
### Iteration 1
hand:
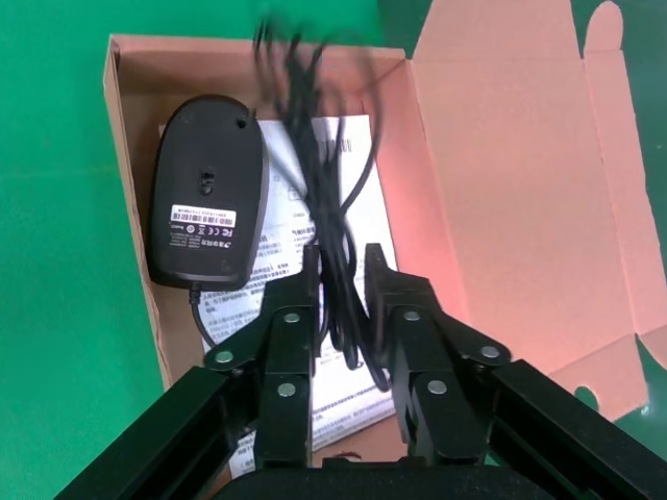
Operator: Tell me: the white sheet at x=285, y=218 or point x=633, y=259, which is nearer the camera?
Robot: The white sheet at x=285, y=218.
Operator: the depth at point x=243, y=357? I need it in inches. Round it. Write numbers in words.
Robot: Four inches.
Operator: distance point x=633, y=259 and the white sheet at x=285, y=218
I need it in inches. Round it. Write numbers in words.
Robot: Eleven inches.

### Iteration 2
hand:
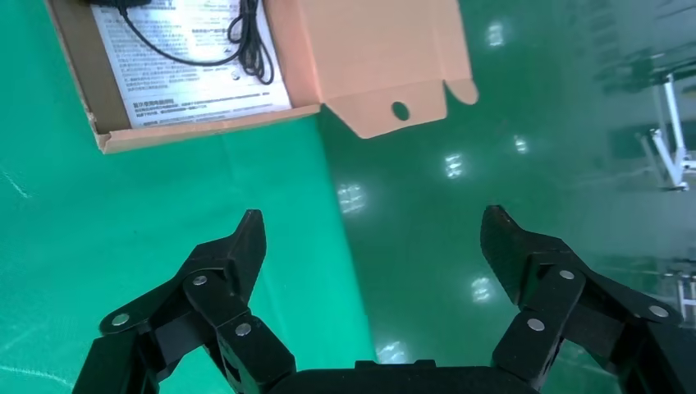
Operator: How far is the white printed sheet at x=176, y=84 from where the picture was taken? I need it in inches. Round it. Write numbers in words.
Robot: Twelve inches.
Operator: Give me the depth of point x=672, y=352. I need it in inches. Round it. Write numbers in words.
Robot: Three inches.
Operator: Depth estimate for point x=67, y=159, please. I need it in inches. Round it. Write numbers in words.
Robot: Ten inches.
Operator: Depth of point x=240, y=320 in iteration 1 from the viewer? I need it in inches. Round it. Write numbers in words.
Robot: Ten inches.
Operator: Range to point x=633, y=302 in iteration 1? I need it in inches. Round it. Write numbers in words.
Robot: Fourteen inches.
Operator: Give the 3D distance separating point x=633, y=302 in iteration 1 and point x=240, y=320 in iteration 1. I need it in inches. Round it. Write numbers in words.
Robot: Twelve inches.
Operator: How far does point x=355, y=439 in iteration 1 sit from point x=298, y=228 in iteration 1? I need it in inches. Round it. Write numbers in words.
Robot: Six inches.
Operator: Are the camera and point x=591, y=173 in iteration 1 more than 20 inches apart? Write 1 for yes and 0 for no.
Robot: 0
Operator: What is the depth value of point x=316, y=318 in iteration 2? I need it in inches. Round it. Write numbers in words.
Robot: Fifteen inches.
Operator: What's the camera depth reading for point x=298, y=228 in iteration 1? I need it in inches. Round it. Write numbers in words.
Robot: Eleven inches.
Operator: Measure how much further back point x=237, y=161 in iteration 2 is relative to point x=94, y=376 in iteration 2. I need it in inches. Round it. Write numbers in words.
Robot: Ten inches.
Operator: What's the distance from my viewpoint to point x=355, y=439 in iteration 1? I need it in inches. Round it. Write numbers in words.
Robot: Twelve inches.
